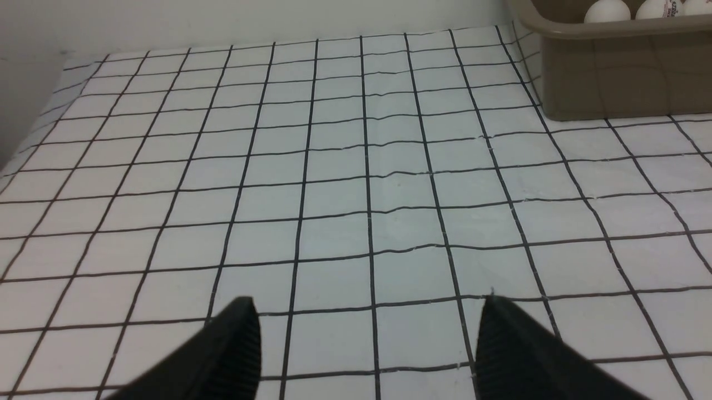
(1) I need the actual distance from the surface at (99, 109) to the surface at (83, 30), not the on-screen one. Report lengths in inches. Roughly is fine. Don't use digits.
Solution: Five inches.
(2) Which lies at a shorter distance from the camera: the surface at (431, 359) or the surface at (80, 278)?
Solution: The surface at (431, 359).
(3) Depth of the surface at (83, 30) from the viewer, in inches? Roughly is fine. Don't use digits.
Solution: Twenty-two inches.
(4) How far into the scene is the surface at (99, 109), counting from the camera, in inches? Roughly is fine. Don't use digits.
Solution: Nineteen inches.
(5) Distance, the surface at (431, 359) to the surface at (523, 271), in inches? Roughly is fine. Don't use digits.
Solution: Three inches.
